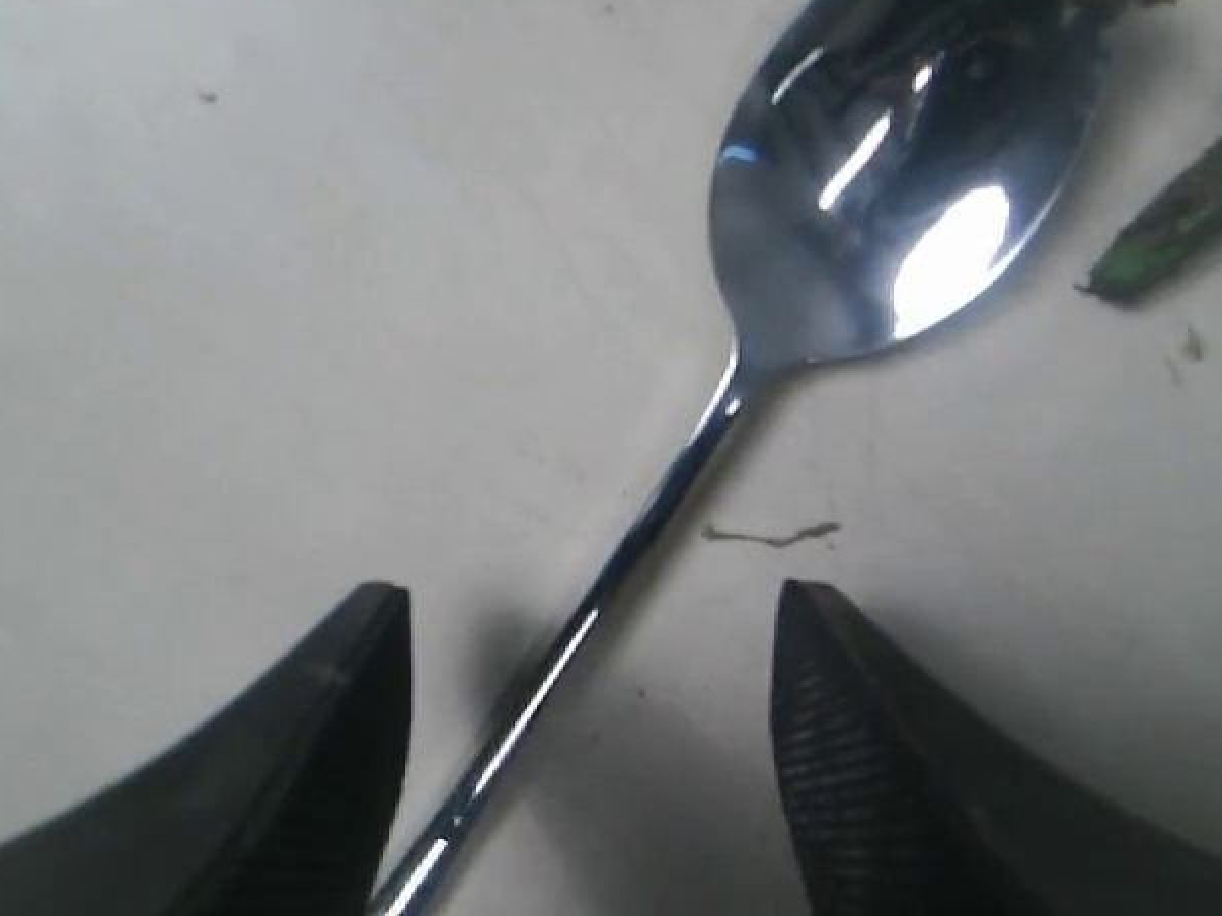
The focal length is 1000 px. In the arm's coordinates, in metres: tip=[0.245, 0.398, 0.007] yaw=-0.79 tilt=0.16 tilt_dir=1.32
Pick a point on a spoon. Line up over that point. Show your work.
Spoon: pixel (896, 209)
Where the gripper would land: (606, 593)
Error right in the picture: about 0.034 m
Error up in the picture: about 0.053 m
Picture right, in the arm's axes = (cos(yaw), sin(yaw)) = (cos(-0.79), sin(-0.79)) = (0.704, -0.710)
Picture up, in the arm's axes = (-sin(yaw), cos(yaw)) = (0.710, 0.704)
Move = error right * picture right + error up * picture up = 0.034 * (0.704, -0.710) + 0.053 * (0.710, 0.704) = (0.062, 0.013) m
Target = tip + move = (0.245, 0.398) + (0.062, 0.013) = (0.307, 0.411) m
Distance to move = sqrt(0.062^2 + 0.013^2) = 0.063 m
Already lined up (within 0.02 m)? 0.063 >= 0.02, so no
